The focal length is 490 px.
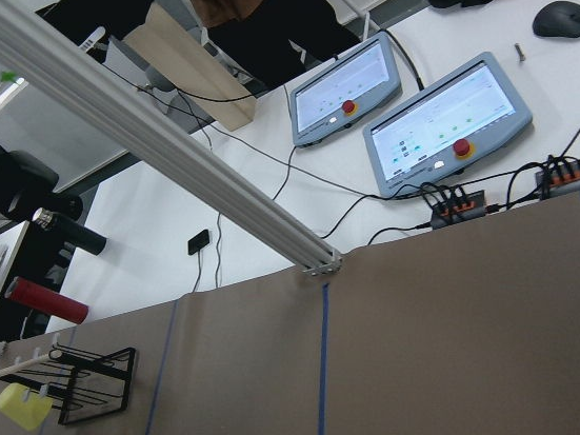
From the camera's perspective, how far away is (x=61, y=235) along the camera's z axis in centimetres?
158.1

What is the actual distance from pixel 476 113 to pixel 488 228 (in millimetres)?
303

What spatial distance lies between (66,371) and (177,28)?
2.997 ft

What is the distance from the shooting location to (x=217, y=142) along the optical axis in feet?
4.96

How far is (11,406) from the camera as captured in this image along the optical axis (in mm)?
976

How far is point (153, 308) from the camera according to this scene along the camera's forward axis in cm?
110.7

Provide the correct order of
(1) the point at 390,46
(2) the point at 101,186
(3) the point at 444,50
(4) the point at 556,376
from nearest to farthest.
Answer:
(4) the point at 556,376
(3) the point at 444,50
(1) the point at 390,46
(2) the point at 101,186

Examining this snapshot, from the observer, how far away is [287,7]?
1.61m

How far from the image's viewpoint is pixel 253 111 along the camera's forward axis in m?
1.46

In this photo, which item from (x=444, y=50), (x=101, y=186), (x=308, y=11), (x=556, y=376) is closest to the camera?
(x=556, y=376)

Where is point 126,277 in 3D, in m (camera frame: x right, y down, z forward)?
(-0.487, 0.180, 1.457)

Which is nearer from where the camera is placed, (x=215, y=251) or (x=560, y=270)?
(x=560, y=270)

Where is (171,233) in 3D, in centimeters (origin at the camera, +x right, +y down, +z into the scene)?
(-34.7, 4.6, 142.2)

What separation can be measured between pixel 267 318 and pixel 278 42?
1.16 metres

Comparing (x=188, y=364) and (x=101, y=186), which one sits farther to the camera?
(x=101, y=186)

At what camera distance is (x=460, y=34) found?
106.7 cm

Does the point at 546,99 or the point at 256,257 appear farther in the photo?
the point at 256,257

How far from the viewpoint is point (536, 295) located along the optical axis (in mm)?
600

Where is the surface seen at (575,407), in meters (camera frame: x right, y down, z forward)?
(0.309, 0.206, 0.518)

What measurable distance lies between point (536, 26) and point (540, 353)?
667mm

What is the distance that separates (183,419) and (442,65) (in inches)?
34.96

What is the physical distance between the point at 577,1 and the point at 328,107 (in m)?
0.55

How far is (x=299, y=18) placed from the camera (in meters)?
1.65
